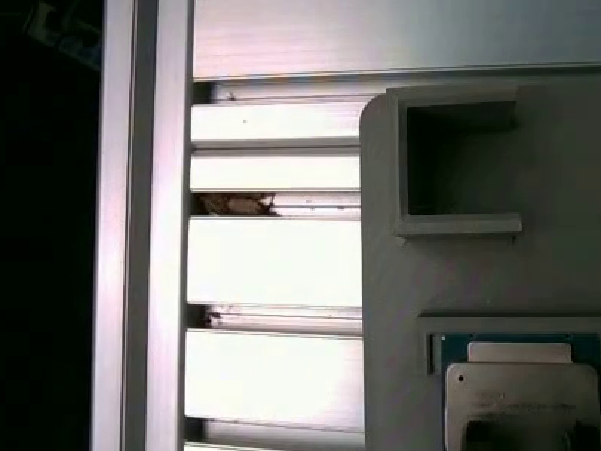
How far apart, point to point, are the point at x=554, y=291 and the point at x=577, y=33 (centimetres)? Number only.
7.9
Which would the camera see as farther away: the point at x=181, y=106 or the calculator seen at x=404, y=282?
Not in this picture.
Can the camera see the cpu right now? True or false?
True.
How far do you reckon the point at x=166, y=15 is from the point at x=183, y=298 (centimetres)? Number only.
10.1
